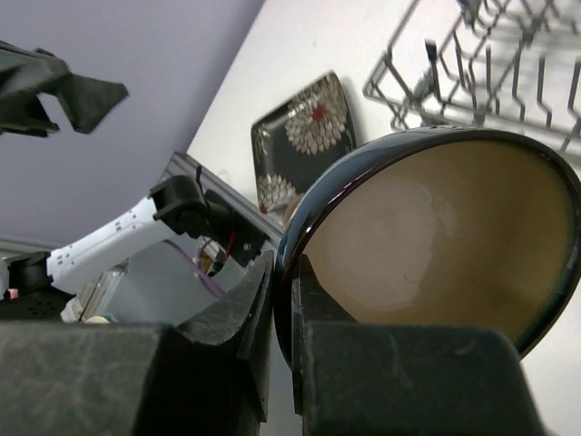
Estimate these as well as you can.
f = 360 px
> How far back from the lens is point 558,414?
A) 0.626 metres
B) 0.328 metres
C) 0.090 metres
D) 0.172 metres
B
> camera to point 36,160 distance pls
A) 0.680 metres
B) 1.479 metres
A
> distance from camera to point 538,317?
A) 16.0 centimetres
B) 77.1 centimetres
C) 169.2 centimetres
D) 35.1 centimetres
A
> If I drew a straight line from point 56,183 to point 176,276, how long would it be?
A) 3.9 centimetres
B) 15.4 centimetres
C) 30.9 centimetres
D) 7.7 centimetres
C
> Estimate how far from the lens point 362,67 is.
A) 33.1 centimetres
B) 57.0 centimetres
B
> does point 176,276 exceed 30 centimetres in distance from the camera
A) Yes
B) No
A
